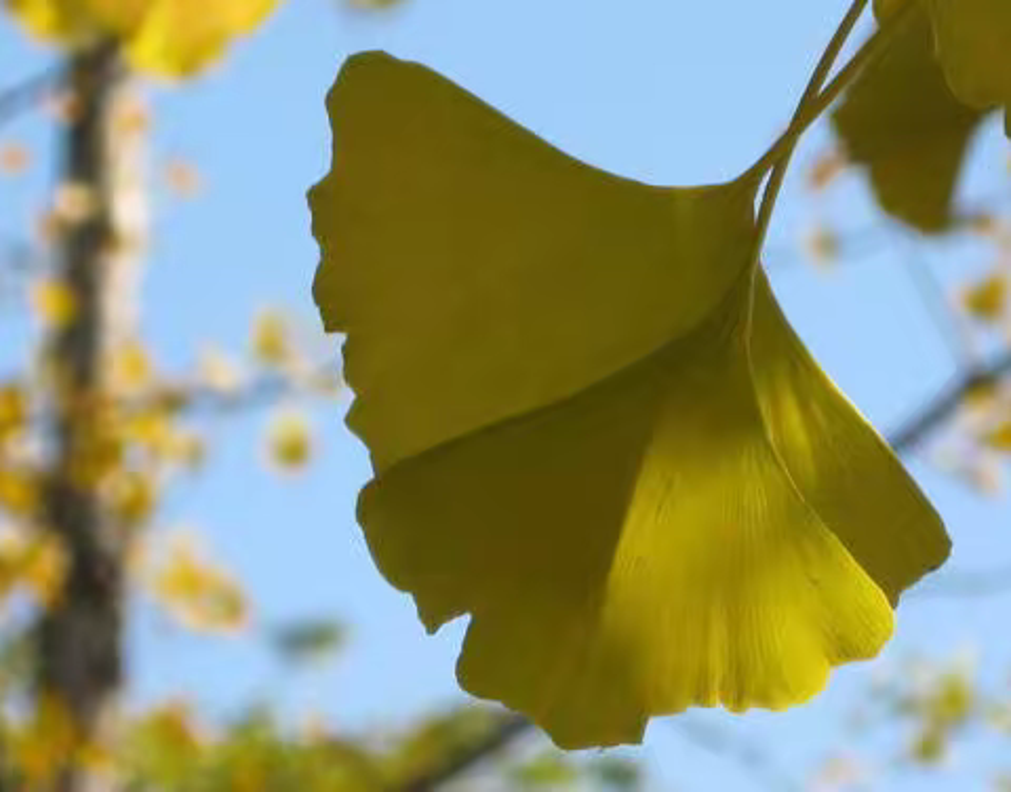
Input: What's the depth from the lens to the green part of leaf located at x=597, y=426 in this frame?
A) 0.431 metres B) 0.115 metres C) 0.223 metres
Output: C
